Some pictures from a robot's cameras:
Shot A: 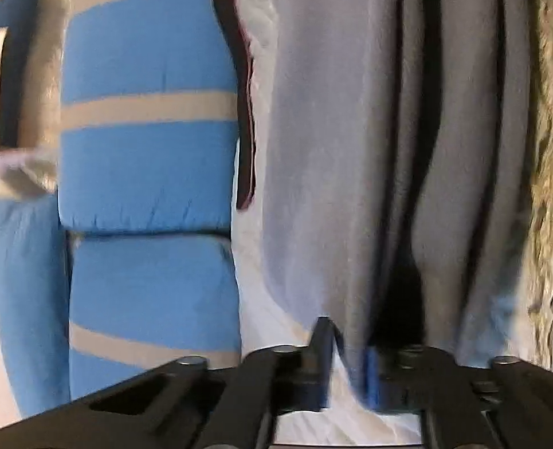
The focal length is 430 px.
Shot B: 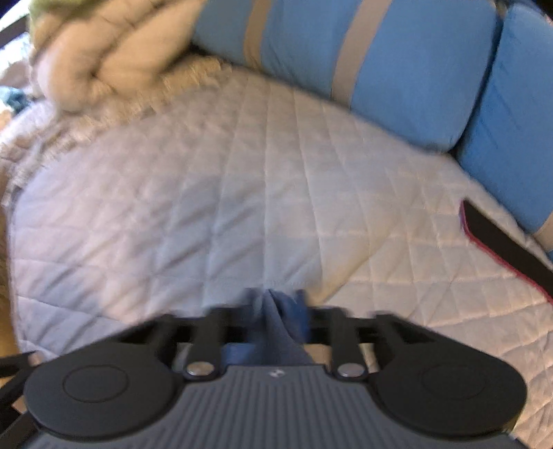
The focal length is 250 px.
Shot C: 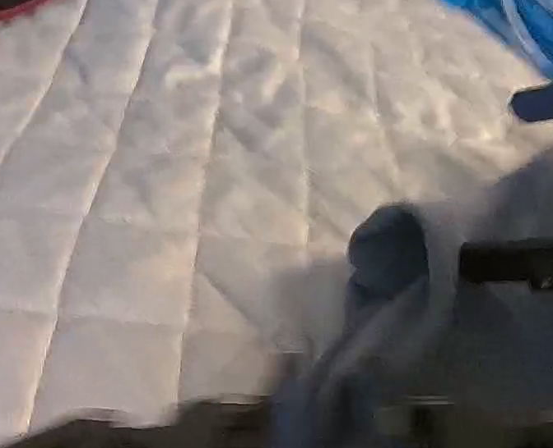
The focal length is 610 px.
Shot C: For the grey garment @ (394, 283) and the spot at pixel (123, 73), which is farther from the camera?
The spot at pixel (123, 73)
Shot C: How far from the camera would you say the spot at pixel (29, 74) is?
26.9 cm
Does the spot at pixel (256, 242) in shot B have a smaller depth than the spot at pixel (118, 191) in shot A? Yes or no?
Yes
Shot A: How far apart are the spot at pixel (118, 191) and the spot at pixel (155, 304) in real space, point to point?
18.1 cm
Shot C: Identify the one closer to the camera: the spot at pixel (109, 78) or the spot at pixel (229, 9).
The spot at pixel (109, 78)
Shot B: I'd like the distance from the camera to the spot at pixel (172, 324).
7.2 cm
